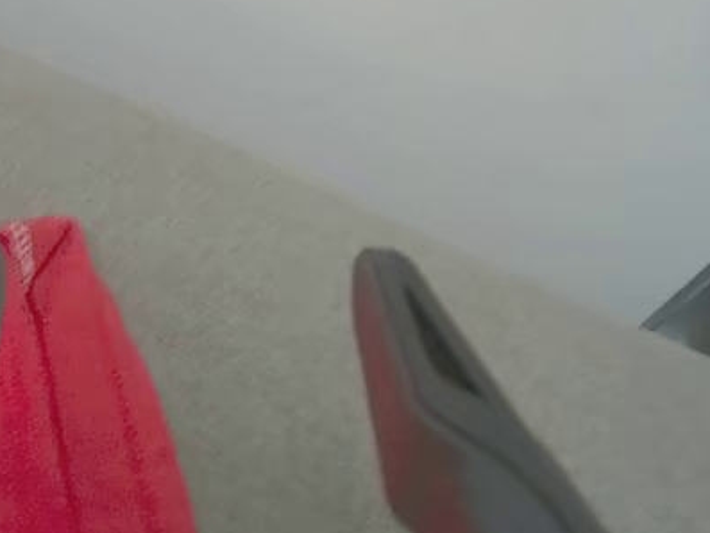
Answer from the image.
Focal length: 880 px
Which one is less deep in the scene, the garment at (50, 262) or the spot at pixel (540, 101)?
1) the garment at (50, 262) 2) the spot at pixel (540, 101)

1)

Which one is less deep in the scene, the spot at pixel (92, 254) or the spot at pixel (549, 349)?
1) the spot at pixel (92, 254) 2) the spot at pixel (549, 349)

1)

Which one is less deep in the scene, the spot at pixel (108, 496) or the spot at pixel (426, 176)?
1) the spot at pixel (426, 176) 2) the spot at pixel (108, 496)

2)

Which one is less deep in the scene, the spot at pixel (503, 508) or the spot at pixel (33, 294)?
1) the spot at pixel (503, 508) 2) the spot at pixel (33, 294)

1)

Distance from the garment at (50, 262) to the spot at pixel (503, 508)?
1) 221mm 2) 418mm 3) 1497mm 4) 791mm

1)

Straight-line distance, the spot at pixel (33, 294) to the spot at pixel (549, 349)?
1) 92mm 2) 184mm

2)

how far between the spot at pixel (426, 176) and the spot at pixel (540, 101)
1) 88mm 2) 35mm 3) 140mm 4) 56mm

1)

